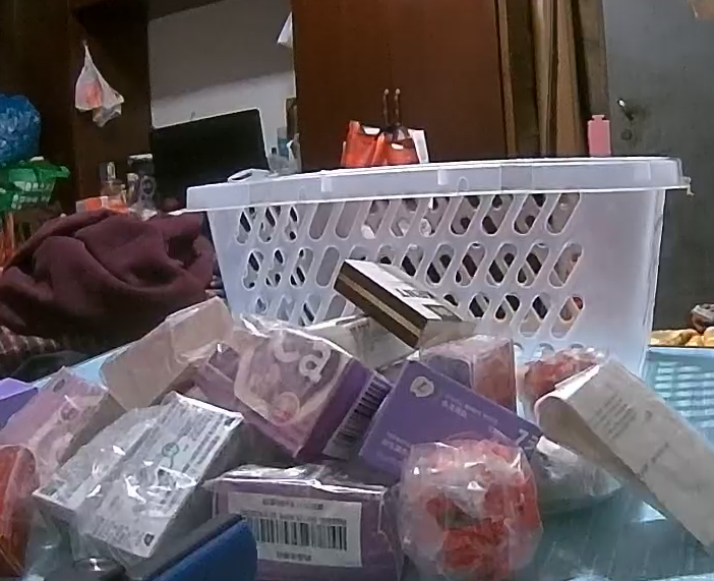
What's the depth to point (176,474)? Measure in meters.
0.258
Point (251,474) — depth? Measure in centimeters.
25.5
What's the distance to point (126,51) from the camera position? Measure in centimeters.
354.5
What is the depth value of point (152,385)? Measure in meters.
0.365
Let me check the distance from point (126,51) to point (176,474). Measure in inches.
145.2
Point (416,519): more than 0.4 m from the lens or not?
No
